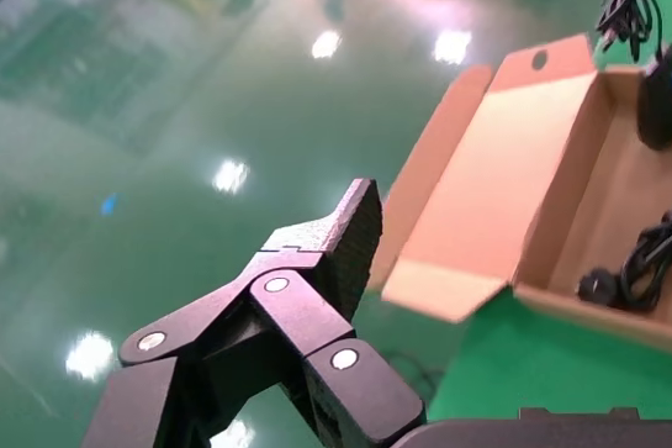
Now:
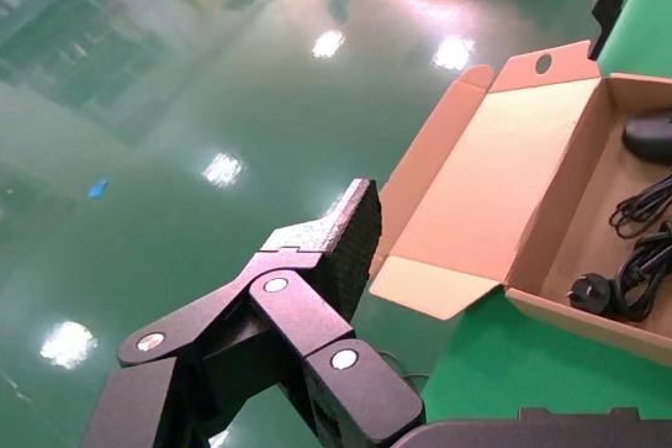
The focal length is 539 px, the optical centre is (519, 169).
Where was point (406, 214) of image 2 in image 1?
[412, 218]
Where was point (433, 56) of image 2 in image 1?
[432, 52]
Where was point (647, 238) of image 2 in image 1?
[651, 229]
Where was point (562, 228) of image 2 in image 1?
[566, 223]
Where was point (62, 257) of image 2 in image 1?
[79, 272]
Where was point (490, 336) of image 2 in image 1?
[500, 332]
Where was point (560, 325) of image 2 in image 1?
[568, 320]
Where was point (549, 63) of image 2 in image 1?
[545, 60]
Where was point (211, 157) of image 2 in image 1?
[218, 166]
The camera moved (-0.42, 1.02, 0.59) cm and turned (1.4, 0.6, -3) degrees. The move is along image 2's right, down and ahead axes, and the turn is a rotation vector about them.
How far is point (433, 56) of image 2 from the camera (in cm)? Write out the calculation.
Match in image 1: (432, 52)
Lens distortion: small
With the camera's turn undone = (432, 52) rotated by (-1.4, -0.6, 3) degrees = (433, 61)
Shift in y = 61 - 56 = 5 px, too small to triangulate
Estimated depth ≈ 76.7 cm
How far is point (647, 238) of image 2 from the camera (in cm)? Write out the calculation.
Match in image 1: (651, 229)
Lens distortion: small
With the camera's turn undone = (651, 229) rotated by (-1.4, -0.6, 3) degrees = (642, 249)
Shift in y = 249 - 238 = 11 px
Pixels from centre = 249 - 169 = 80 px
Depth = (focal length · move down - pixels from centre · move ahead) / shift = (539 · 1.02 - 80 · 0.59) / 11 = (549.78 - 47.2) / 11 = 502.58 / 11 = 45.7 cm
